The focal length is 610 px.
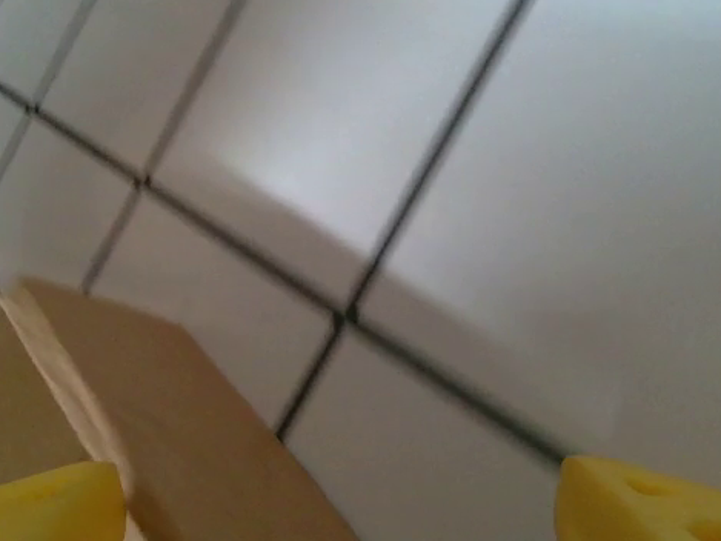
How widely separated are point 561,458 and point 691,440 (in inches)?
0.84

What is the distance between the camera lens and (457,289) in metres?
0.133

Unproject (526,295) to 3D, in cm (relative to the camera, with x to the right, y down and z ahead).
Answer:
(3.3, 0.5, 12.5)

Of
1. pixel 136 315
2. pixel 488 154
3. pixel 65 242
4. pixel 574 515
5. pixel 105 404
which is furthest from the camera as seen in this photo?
pixel 65 242

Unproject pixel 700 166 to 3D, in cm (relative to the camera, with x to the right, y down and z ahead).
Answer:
(6.2, -1.9, 11.4)

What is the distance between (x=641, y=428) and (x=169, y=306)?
0.129m

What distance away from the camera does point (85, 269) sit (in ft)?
0.678

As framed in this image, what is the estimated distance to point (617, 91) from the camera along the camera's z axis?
12.6 cm

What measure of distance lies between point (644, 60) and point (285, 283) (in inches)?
3.77

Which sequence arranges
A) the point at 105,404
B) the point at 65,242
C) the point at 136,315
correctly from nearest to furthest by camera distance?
the point at 105,404 < the point at 136,315 < the point at 65,242

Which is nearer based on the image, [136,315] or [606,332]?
[606,332]

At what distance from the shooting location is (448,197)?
140 mm

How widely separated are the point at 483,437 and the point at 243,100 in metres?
0.123

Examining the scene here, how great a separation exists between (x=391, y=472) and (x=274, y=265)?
0.205 ft

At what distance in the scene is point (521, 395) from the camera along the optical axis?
0.120 meters

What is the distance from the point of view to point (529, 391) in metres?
0.119

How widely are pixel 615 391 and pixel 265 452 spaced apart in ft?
0.243

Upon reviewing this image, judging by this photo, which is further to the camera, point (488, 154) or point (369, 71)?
point (369, 71)

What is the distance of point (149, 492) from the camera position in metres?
0.097

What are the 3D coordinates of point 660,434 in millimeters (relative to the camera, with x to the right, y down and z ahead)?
(51, 28, 106)

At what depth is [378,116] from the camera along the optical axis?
15.7 centimetres

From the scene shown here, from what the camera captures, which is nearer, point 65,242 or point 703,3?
point 703,3

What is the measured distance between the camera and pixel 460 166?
14.0cm
